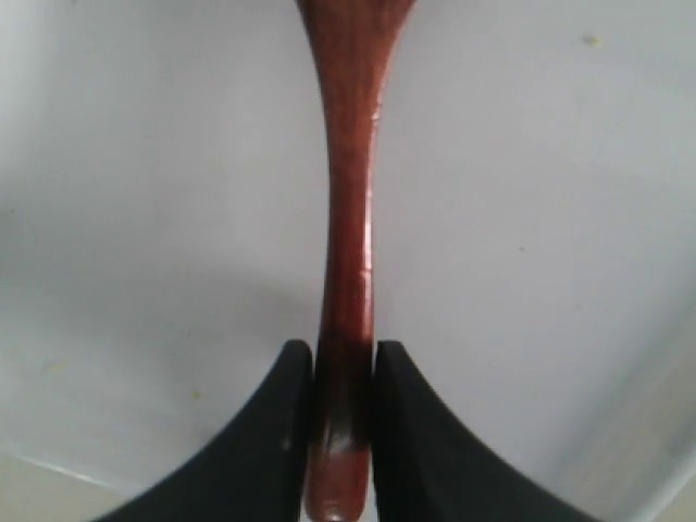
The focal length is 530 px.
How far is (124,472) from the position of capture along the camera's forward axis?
5.94 inches

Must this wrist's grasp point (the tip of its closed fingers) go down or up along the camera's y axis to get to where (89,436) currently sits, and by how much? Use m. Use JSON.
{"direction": "down", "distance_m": 0.022}

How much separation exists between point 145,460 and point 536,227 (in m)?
0.12

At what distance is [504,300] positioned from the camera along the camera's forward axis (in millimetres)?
130

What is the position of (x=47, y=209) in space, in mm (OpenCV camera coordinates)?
(-68, -7, 123)

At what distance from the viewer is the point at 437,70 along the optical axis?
0.11 meters

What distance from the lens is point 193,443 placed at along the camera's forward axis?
147mm

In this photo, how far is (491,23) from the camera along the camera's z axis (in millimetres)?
107

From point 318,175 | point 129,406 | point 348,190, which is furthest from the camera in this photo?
point 129,406

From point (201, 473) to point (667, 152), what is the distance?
4.36 inches

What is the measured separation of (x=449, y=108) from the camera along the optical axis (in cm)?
11.4

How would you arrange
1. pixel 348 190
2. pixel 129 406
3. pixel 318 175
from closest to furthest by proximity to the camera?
pixel 348 190 < pixel 318 175 < pixel 129 406

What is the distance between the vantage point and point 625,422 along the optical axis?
14.3 cm

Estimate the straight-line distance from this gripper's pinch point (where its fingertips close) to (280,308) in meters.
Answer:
0.02

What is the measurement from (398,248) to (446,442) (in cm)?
5.4

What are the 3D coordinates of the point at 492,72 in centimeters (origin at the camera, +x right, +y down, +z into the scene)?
(3.0, -3.4, 11.1)

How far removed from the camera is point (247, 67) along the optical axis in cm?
11.1

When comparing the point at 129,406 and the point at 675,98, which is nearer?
the point at 675,98

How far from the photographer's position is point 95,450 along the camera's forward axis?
5.83 inches

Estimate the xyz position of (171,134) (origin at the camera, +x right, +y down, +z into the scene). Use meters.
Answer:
(-0.038, -0.023, 0.117)

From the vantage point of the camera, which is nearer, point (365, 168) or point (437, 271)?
point (365, 168)

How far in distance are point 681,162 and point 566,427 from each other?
73 millimetres

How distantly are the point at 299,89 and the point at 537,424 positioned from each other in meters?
0.11

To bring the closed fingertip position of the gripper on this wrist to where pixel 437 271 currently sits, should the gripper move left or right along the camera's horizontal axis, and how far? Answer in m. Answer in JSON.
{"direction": "right", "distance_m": 0.022}

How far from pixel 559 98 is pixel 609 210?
0.03 metres

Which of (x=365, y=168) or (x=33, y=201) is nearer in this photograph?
(x=365, y=168)

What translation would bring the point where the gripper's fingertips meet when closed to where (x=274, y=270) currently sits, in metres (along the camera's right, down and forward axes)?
(-0.017, -0.024, 0.008)
